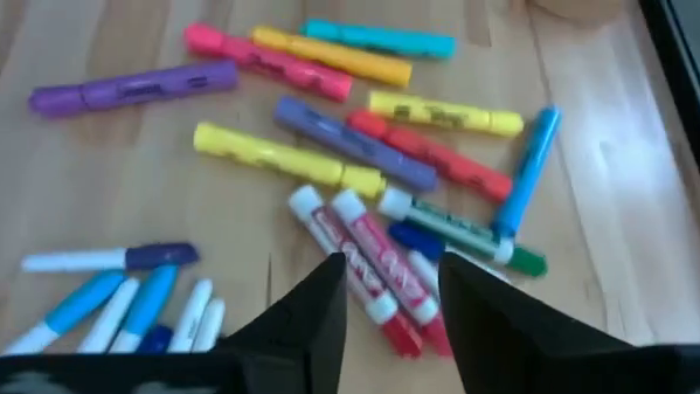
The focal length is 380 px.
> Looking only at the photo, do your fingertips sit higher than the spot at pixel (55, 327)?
Yes.
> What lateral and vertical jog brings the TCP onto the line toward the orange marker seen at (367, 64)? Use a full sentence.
Lining up the fingers on the orange marker seen at (367, 64) means moving them 0.8 centimetres left and 5.7 centimetres up.
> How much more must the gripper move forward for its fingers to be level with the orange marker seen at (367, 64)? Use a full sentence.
The forward offset of the orange marker seen at (367, 64) from the gripper's fingertips along the approach axis is 20.4 centimetres.
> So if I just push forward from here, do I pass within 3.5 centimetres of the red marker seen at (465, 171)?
No.
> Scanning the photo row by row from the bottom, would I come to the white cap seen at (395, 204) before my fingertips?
No.
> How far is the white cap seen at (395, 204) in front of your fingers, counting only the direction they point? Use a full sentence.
Projected onto the approach axis, the distance from the fingertips to the white cap seen at (395, 204) comes to 13.4 centimetres.
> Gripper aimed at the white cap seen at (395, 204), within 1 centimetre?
No.
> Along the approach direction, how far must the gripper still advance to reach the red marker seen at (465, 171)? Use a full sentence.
Only counting the approach direction, the red marker seen at (465, 171) is forward of the fingertip plane by 16.1 centimetres.
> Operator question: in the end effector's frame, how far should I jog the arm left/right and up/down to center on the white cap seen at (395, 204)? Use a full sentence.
To line the gripper up with the white cap seen at (395, 204) in its own frame, it should move 1.0 centimetres right and 2.6 centimetres down.
